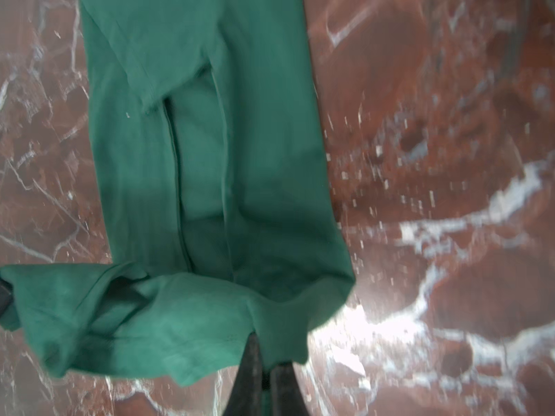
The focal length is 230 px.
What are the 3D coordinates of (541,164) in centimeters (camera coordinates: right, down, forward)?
(16.3, -2.5, 15.8)

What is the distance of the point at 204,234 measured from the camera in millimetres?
229

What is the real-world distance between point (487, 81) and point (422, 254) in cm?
11.6

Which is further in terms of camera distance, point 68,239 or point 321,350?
point 68,239

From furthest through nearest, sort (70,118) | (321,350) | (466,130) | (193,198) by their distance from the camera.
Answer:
(70,118) > (193,198) > (321,350) > (466,130)

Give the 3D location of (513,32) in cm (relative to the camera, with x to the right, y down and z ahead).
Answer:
(14.8, -10.3, 15.9)

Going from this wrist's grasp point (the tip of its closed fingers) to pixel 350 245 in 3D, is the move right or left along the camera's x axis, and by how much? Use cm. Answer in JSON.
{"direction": "right", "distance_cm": 6.5}

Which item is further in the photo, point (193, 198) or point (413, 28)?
point (193, 198)

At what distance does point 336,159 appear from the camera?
0.639ft

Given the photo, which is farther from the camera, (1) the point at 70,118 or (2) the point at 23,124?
(2) the point at 23,124

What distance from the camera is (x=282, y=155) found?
0.656 ft

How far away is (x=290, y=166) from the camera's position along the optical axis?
19.9 centimetres

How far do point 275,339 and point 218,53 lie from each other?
210 mm

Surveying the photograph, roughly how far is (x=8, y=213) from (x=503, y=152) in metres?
0.62

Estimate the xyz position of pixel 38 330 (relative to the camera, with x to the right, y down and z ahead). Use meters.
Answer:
(-0.173, 0.083, 0.157)

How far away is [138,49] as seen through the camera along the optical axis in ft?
0.79

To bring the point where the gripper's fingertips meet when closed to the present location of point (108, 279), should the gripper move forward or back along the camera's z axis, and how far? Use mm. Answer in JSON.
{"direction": "forward", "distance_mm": 52}

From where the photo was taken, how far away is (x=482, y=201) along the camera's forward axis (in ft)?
0.55

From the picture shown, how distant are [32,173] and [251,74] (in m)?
0.38

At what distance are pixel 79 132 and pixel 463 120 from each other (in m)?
0.41

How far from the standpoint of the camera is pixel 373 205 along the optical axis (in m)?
0.19

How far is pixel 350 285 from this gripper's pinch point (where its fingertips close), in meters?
0.12

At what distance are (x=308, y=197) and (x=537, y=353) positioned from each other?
6.86 inches

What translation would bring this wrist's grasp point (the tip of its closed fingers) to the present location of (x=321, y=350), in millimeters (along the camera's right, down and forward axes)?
(45, 65, 112)

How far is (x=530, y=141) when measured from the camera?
6.24 inches

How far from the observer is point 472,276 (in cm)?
17.1

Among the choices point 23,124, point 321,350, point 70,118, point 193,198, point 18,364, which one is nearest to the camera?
point 321,350
